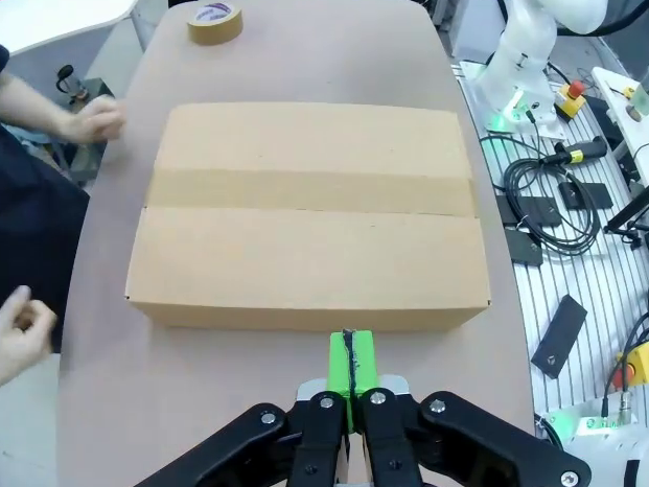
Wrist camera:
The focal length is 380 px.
How far into the scene is the surface at (413,170), counting from the camera? -> 39.5 cm
Estimate how far the surface at (377,193) lies from the surface at (35,167) in the physical scene. -> 51.3 cm
is the surface at (187,260) further away than 82 cm from cam -> no
Which sits in front relative to the camera, the surface at (35,167) or the surface at (377,193)? -> the surface at (377,193)
What is the distance between the camera and the surface at (122,480)? -> 33.2 cm
which of the surface at (233,431) and the surface at (362,61) does the camera see from farther away -> the surface at (362,61)
Q: distance between the surface at (187,260) and the surface at (233,431)? -> 27.3 cm
